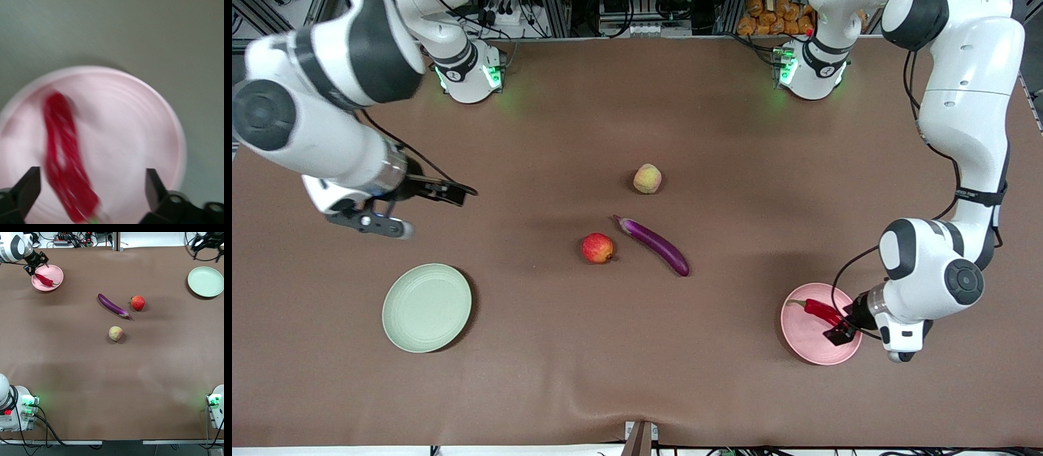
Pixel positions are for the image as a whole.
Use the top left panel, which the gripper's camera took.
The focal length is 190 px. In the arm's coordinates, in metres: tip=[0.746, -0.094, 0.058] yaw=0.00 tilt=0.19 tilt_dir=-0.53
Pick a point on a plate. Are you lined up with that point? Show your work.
Plate: pixel (132, 135)
Where the gripper would land: (89, 157)
Error right in the picture: about 0.049 m
Error up in the picture: about 0.022 m
Picture right, in the arm's axes = (cos(yaw), sin(yaw)) = (cos(0.00), sin(0.00)) = (1.000, 0.000)
Picture up, in the arm's axes = (-sin(yaw), cos(yaw)) = (0.000, 1.000)
Move = error right * picture right + error up * picture up = 0.049 * (1.000, 0.000) + 0.022 * (0.000, 1.000) = (0.049, 0.022) m
Goal = tip + move = (0.746, -0.094) + (0.049, 0.022) = (0.795, -0.072) m
Distance to move = sqrt(0.049^2 + 0.022^2) = 0.054 m
Lined up (within 0.02 m)? 0.054 >= 0.02, so no
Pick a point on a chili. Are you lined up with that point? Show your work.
Chili: pixel (67, 160)
Where the gripper would land: (89, 157)
Error right in the picture: about -0.023 m
Error up in the picture: about 0.007 m
Picture right, in the arm's axes = (cos(yaw), sin(yaw)) = (cos(0.00), sin(0.00)) = (1.000, 0.000)
Picture up, in the arm's axes = (-sin(yaw), cos(yaw)) = (0.000, 1.000)
Move = error right * picture right + error up * picture up = -0.023 * (1.000, 0.000) + 0.007 * (0.000, 1.000) = (-0.023, 0.007) m
Goal = tip + move = (0.746, -0.094) + (-0.023, 0.007) = (0.723, -0.087) m
Distance to move = sqrt((-0.023)^2 + 0.007^2) = 0.024 m
Lined up (within 0.02 m)? 0.024 >= 0.02, so no
